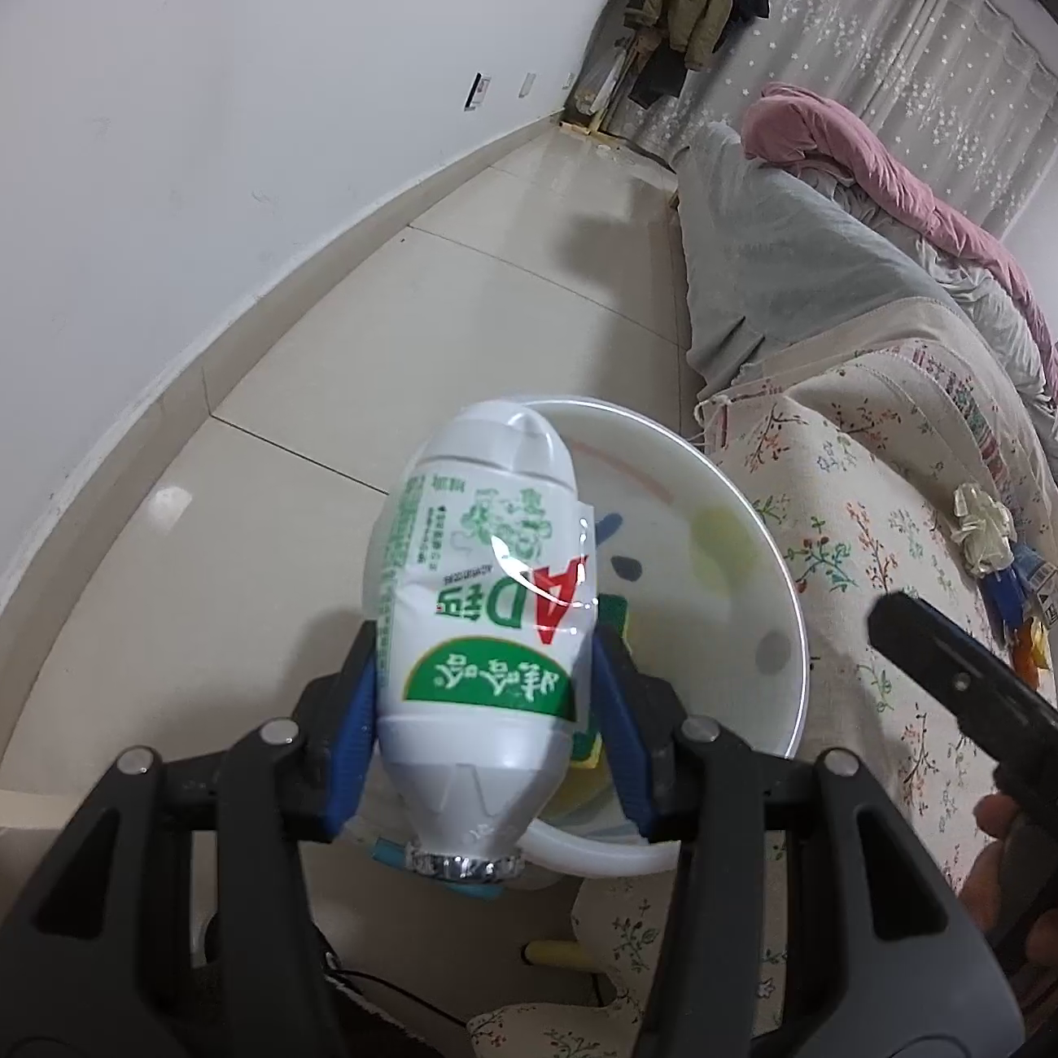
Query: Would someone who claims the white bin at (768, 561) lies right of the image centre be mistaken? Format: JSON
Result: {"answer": "no"}
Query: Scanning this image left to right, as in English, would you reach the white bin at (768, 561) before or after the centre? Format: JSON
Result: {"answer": "after"}
